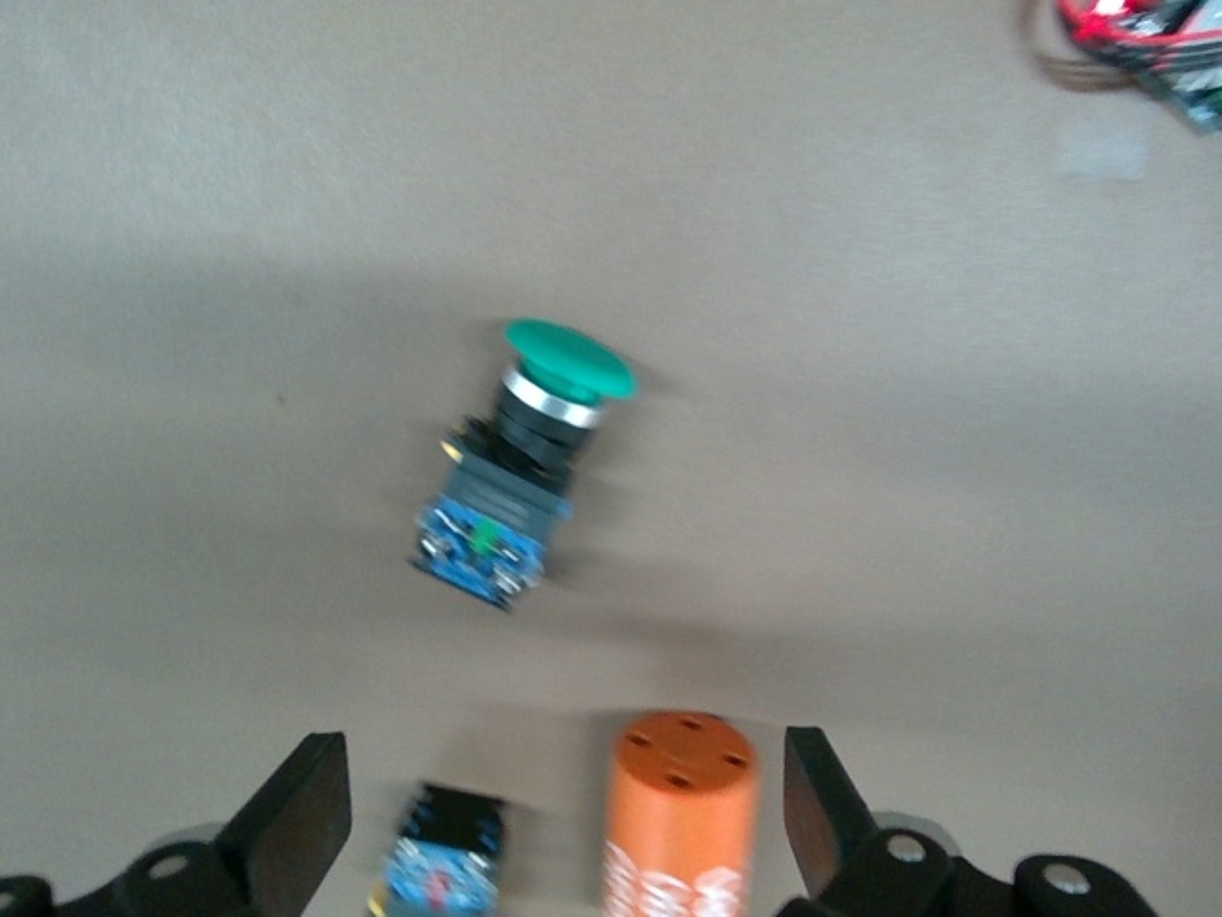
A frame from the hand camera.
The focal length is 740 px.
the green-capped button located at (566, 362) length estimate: 3.7 cm
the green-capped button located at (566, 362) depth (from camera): 19.5 cm
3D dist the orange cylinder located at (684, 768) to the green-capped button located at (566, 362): 12.9 cm
